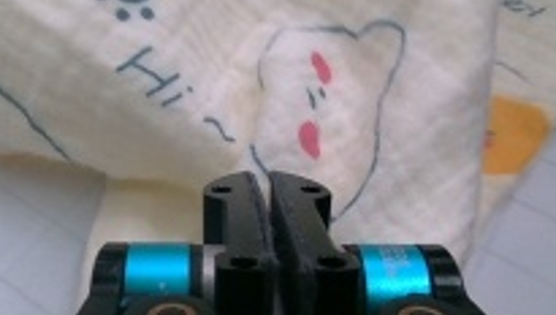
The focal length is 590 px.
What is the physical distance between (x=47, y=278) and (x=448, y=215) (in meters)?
0.098

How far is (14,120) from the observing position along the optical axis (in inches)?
5.79

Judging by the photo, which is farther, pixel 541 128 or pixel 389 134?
pixel 541 128

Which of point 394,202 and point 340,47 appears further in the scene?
point 340,47

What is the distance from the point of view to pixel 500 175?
17.7cm

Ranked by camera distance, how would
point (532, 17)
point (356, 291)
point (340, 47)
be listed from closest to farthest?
point (356, 291) < point (340, 47) < point (532, 17)

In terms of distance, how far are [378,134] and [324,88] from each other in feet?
0.067

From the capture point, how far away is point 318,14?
0.578 ft

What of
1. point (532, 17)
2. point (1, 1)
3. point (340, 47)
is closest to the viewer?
point (1, 1)

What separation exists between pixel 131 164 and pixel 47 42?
36 millimetres

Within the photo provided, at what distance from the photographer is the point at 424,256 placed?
88mm

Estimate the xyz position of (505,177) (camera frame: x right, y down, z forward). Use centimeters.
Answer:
(6.4, 0.6, 17.7)

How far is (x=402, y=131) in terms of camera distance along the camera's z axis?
0.152 m

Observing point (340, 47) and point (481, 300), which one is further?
point (340, 47)

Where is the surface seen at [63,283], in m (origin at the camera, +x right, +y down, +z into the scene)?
(-0.052, 0.031, 0.137)

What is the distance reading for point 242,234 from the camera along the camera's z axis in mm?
88

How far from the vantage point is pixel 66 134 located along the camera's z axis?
5.80 inches

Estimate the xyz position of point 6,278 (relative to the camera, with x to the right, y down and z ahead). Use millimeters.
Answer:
(-66, 29, 135)

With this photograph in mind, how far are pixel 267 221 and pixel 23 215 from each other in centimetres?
8.1

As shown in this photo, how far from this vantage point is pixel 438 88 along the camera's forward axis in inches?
6.20

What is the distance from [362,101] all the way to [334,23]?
0.093 feet

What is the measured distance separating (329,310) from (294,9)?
117mm

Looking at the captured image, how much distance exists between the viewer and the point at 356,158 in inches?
5.76
